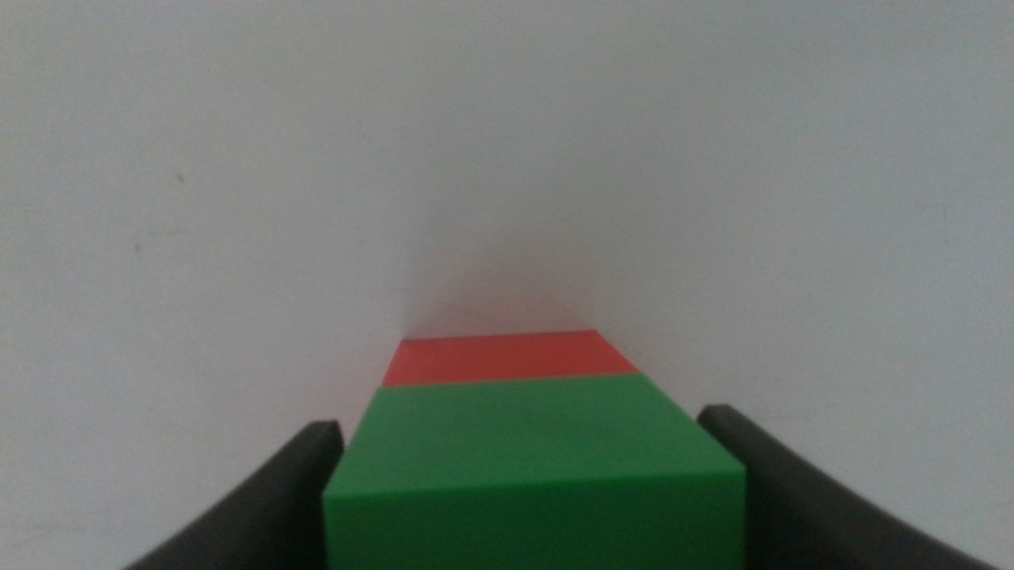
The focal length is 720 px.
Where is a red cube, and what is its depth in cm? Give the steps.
Position in the image: (507, 357)
Edges: (392, 363), (618, 351)
Apparent span = √((618 − 392)² + (363 − 351)²) = 226 px
Actual span ≈ 5.0 cm
Depth = focal length × actual span ÷ apparent span = 720 × 5.0 ÷ 226 = 15.9 cm
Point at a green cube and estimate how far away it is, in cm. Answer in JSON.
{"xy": [531, 474], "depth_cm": 9.0}
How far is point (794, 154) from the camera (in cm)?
17.3
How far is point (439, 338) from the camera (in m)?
0.17
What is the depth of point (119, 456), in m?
0.18
